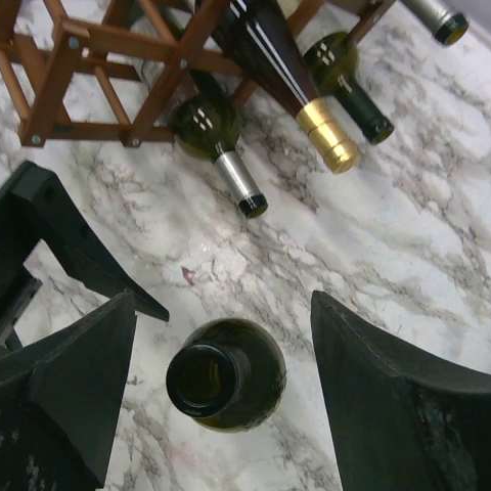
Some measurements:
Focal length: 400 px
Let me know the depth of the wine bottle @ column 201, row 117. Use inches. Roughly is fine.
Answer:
about 16 inches
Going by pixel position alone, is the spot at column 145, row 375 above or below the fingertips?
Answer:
below
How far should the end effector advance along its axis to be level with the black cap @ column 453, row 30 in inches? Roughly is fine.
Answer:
about 12 inches
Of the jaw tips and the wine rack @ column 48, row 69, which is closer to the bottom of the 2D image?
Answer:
the jaw tips
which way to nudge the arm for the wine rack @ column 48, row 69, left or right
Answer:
left
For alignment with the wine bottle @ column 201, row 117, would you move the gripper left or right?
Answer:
left
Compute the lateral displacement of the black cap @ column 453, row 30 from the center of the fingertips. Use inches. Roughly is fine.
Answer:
right 8 inches
